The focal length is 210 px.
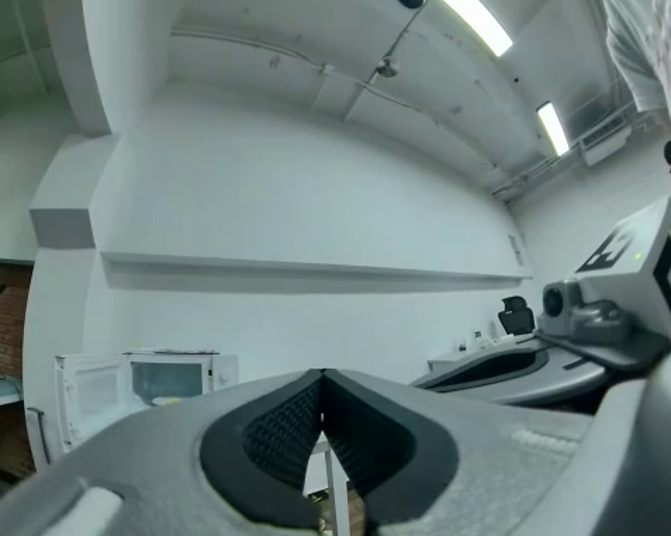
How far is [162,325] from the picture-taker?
884mm

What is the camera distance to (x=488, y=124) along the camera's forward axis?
221.4cm

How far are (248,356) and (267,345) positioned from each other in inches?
4.89

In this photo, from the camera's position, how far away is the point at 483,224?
2668 millimetres

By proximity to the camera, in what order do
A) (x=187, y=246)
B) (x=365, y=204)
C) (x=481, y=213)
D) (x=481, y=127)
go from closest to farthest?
1. (x=187, y=246)
2. (x=365, y=204)
3. (x=481, y=127)
4. (x=481, y=213)

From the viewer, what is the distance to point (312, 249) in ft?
4.146

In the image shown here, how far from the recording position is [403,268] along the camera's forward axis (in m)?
1.575

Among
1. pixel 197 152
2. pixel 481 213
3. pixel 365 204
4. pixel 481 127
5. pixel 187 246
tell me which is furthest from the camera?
pixel 481 213

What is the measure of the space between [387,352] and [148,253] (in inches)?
62.39

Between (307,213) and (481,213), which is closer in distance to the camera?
(307,213)

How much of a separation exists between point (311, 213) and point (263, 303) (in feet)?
2.114

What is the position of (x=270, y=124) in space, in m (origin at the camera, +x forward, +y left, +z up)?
(1.458, 0.508, 1.148)

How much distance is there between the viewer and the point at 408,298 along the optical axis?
1711mm

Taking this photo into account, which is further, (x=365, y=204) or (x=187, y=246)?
(x=365, y=204)

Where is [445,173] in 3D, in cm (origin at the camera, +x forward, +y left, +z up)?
(260.0, -150.9, 129.1)

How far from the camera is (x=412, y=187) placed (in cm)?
204.1

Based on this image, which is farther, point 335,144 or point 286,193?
point 335,144

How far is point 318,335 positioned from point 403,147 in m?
2.315

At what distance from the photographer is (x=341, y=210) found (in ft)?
4.852

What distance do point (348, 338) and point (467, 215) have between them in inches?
90.65

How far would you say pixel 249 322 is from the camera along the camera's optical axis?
1.107 meters

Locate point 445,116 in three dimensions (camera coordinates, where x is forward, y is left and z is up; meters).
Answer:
(2.150, -1.376, 1.886)

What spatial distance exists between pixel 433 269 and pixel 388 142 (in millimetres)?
1502
